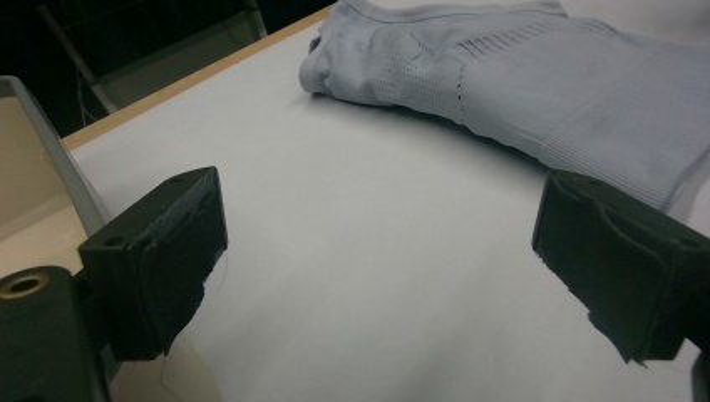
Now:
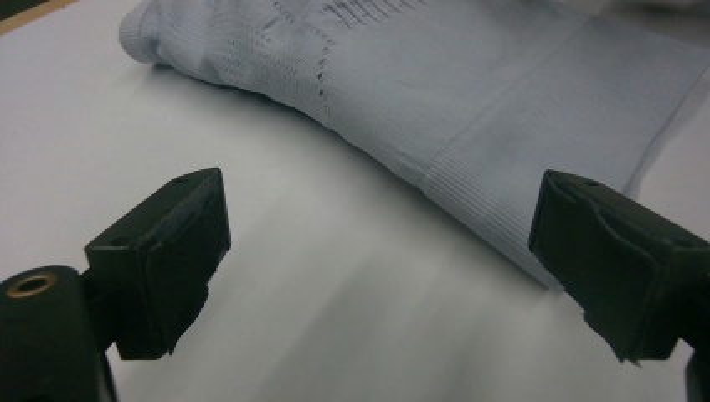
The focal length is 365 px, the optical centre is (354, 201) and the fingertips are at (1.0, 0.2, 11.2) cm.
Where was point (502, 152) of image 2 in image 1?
[598, 130]
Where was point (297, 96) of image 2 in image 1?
[438, 102]
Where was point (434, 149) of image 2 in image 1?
[547, 127]
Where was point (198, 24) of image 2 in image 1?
[355, 63]
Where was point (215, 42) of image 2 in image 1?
[374, 71]
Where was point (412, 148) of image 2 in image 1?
[531, 127]
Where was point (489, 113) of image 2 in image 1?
[587, 105]
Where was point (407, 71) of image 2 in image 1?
[521, 81]
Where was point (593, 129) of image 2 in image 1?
[671, 118]
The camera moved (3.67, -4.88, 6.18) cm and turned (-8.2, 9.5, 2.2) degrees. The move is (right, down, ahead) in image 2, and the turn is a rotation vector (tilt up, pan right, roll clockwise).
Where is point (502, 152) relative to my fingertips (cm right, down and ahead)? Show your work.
Same point in image 1: (598, 130)
Lens distortion: small
Corrected for the turn = (598, 130) rotated by (8.2, -9.5, -2.2) degrees = (522, 75)
Parallax in y = 75 − 152 = -77 px
Pixels from centre = 75 − 201 = -126 px
Depth = (focal length × move down − pixels from centre × move ahead) / parallax = (365 × (-4.88) − (-126) × 6.18) / (-77) = (-1781.2 − (-778.68)) / (-77) = -1002.52 / (-77) = 13.0 cm
Right of the camera = (x − centre x) × depth / focal length = (502 − 354) × 13.0 / 365 = 5.3 cm
Down from the camera = (y − centre y) × depth / focal length = (152 − 201) × 13.0 / 365 = -1.7 cm
Offset = (right, down, depth) − fingertips = (5.3, -1.7, 13.0) − (1.0, 0.2, 11.2) = (4.3, -1.9, 1.8) cm
Would closing now pinch that exact spot? no
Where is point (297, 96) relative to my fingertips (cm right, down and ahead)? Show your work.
Same point in image 1: (438, 102)
Lens distortion: small
Corrected for the turn = (438, 102) rotated by (8.2, -9.5, -2.2) degrees = (374, 44)
Parallax in x = 374 − 297 = 77 px
Pixels from centre = 374 − 354 = 20 px
Depth = (focal length × move right − pixels from centre × move ahead) / parallax = (365 × 3.67 − 20 × 6.18) / 77 = (1339.55 − 123.6) / 77 = 1215.95 / 77 = 15.8 cm
Right of the camera = (x − centre x) × depth / focal length = (297 − 354) × 15.8 / 365 = -2.5 cm
Down from the camera = (y − centre y) × depth / focal length = (96 − 201) × 15.8 / 365 = -4.5 cm
Offset = (right, down, depth) − fingertips = (-2.5, -4.5, 15.8) − (1.0, 0.2, 11.2) = (-3.5, -4.7, 4.6) cm
Would closing now pinch that exact spot? no
